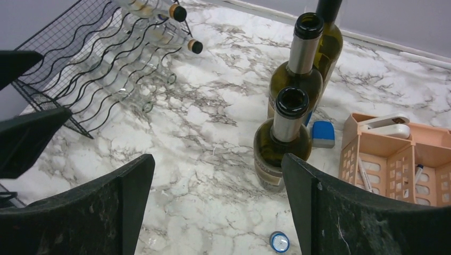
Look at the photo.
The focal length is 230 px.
When painting this scene from back to front, would the wine bottle at (281, 138) be painted before the blue block at (323, 132)?
no
If this scene were split into depth-ordered layers for compositing, would the layer for the black cap at (292, 100) sit above the layer for the blue block at (323, 132)?
yes
